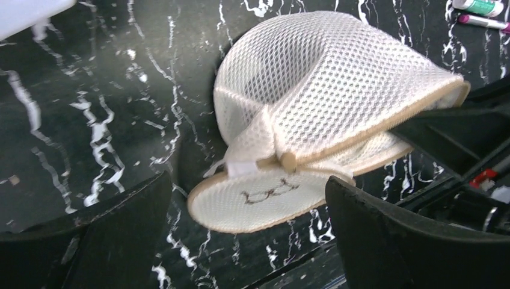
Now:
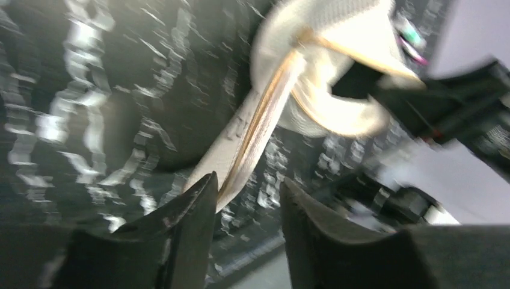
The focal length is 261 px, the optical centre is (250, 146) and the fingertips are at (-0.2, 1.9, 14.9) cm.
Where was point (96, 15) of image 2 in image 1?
[106, 116]
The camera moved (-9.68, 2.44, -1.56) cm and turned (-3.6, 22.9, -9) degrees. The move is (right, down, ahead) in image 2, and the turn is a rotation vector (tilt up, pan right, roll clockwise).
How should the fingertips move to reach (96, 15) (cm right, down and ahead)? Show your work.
In image 1: (106, 116)
Lens distortion: small
Without the rotation = (106, 116) rotated by (3.6, -22.9, 9) degrees = (-73, 41)
Disparity in x = -73 - 96 = -169 px
Pixels from centre = -73 - 250 = -323 px
Depth = (focal length * move right - pixels from centre * move ahead) / disparity = (261 * (-9.68) - (-323) * (-1.56)) / (-169) = (-2526.48 - 503.88) / (-169) = -3030.36 / (-169) = 17.9 cm
Right of the camera: about -10.7 cm
Down from the camera: about -9.1 cm
From the fingertips = (right, down, depth) - fingertips = (-10.7, -9.1, 17.9) - (-0.2, 1.9, 14.9) = (-10.5, -11.0, 3.0) cm
Between the fingers? no
